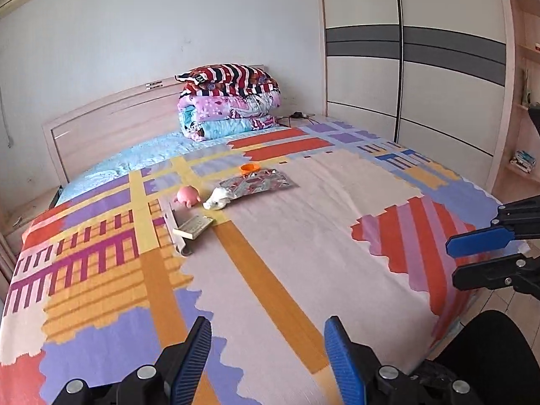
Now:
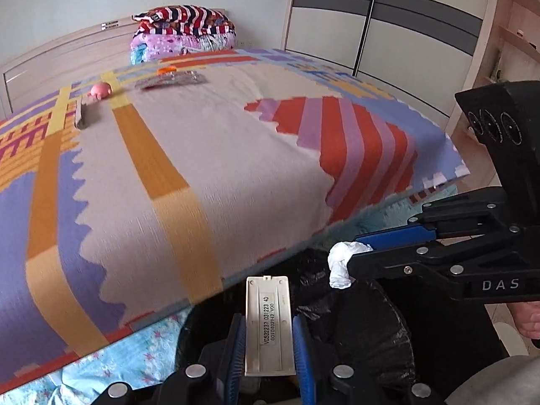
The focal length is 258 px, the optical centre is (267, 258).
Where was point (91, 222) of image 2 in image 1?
[256, 396]
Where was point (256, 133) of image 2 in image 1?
[374, 274]
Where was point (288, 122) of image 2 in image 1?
[394, 253]
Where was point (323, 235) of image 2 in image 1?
[424, 356]
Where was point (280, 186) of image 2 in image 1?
[405, 338]
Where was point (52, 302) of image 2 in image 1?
out of view
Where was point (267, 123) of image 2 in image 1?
[379, 258]
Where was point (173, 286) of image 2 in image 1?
out of view
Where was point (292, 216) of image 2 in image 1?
[409, 356]
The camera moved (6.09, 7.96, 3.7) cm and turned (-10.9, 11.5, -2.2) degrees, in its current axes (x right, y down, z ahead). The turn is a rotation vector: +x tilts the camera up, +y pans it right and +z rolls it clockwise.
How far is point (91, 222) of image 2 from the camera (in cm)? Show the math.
Match in image 1: (256, 396)
Lens distortion: too large to triangulate
Depth ≈ 12.3 cm
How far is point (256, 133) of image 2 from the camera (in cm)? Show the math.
Match in image 1: (374, 274)
Lens distortion: too large to triangulate
Depth ≈ 19.9 cm
